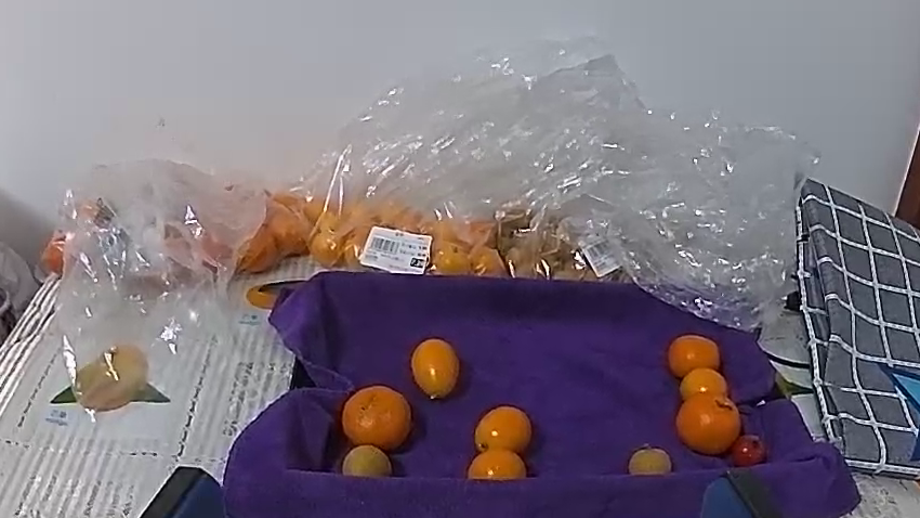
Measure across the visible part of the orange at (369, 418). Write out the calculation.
Actual span ≈ 4.1 cm
Edge pixels: (341, 418), (410, 418)
Apparent span = 410 − 341 = 69 px
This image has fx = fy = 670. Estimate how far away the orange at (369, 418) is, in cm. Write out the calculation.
Distance = focal length × actual span ÷ apparent span = 670 × 4.1 ÷ 69 = 39.8 cm
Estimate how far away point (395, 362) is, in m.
0.47
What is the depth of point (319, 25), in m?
0.57
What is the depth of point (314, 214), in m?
0.59
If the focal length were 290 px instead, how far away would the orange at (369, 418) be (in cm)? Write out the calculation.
Distance = focal length × actual span ÷ apparent span = 290 × 4.1 ÷ 69 = 17.2 cm
